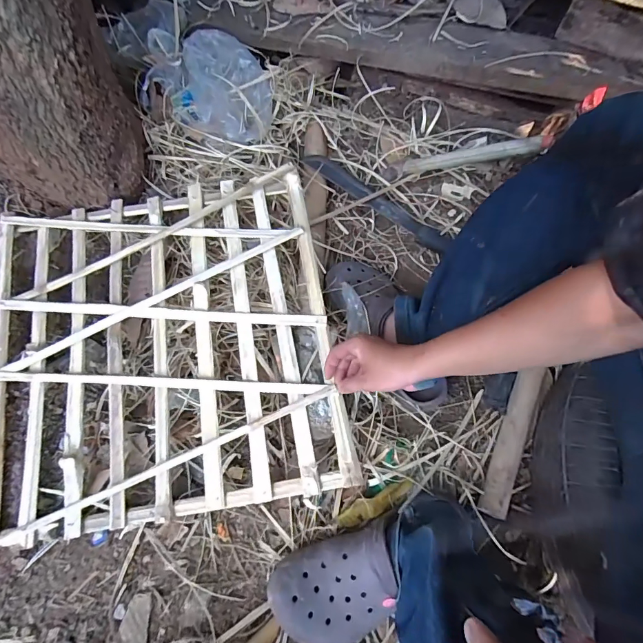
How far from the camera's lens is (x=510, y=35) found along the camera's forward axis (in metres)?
0.77

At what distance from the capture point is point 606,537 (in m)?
0.45

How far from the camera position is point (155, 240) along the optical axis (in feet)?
2.06

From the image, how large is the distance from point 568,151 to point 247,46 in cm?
67.0

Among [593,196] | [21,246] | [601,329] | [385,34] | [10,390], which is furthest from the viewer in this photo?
[385,34]

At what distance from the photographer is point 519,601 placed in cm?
49.6

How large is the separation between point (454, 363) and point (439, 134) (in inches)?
24.11

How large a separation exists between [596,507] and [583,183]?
0.38 m

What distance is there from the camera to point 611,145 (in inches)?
17.49

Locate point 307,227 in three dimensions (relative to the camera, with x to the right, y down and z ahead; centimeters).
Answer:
(-2.4, -15.3, 62.6)

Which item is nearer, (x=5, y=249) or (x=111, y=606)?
(x=111, y=606)

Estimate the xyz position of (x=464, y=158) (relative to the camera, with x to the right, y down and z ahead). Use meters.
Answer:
(0.250, -0.285, 0.682)

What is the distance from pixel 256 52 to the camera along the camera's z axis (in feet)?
2.67

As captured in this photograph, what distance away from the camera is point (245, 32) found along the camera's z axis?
790mm

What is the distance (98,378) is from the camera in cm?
56.5

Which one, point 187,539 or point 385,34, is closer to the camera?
point 187,539

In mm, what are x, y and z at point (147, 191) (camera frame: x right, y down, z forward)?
(-326, -245, 721)

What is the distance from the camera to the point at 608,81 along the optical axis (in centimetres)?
76.7

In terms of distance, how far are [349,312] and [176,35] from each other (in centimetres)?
68.0

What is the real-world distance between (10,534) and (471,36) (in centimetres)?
113.1

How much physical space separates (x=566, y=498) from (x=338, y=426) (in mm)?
293

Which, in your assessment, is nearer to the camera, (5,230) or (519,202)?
(519,202)

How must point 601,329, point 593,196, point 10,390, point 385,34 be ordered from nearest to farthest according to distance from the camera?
1. point 601,329
2. point 593,196
3. point 10,390
4. point 385,34
